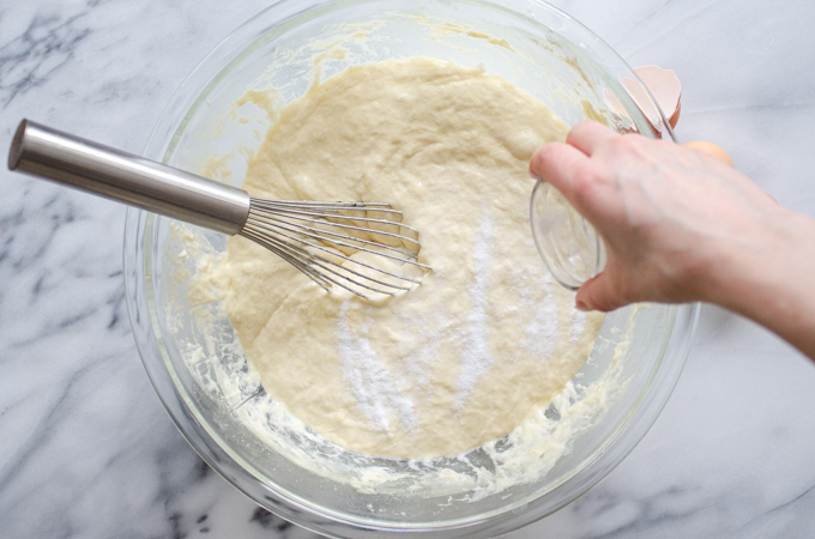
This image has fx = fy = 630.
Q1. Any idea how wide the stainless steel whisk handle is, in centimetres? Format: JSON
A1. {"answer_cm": 2.2}

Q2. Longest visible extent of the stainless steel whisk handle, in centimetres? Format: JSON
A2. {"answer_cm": 11.0}

